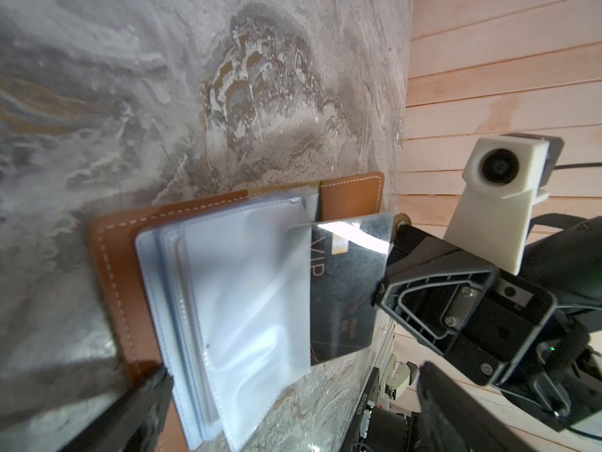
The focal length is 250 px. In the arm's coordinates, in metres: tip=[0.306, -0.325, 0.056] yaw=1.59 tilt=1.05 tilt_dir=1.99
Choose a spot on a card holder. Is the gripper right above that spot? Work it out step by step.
Card holder: pixel (117, 251)
Spot straight below the gripper: (228, 354)
Error right in the image ~ -0.036 m
Error up in the image ~ 0.048 m
Image right, in the arm's axes = (cos(yaw), sin(yaw)) = (cos(1.59), sin(1.59)) = (-0.019, 1.000)
Image up, in the arm's axes = (-sin(yaw), cos(yaw)) = (-1.000, -0.019)
Move = error right * image right + error up * image up = -0.036 * (-0.019, 1.000) + 0.048 * (-1.000, -0.019) = (-0.047, -0.037) m
Goal = tip + move = (0.306, -0.325) + (-0.047, -0.037) = (0.259, -0.362) m
Length of the move = sqrt((-0.047)**2 + (-0.037)**2) = 0.060 m
Lined up (within 0.02 m)? 0.060 >= 0.02, so no
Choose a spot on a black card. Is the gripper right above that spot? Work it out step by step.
Black card: pixel (344, 293)
Spot straight below the gripper: (228, 354)
Error right in the image ~ 0.054 m
Error up in the image ~ 0.015 m
Image right, in the arm's axes = (cos(yaw), sin(yaw)) = (cos(1.59), sin(1.59)) = (-0.019, 1.000)
Image up, in the arm's axes = (-sin(yaw), cos(yaw)) = (-1.000, -0.019)
Move = error right * image right + error up * image up = 0.054 * (-0.019, 1.000) + 0.015 * (-1.000, -0.019) = (-0.016, 0.054) m
Goal = tip + move = (0.306, -0.325) + (-0.016, 0.054) = (0.290, -0.271) m
Length of the move = sqrt((-0.016)**2 + 0.054**2) = 0.056 m
Lined up (within 0.02 m)? 0.056 >= 0.02, so no
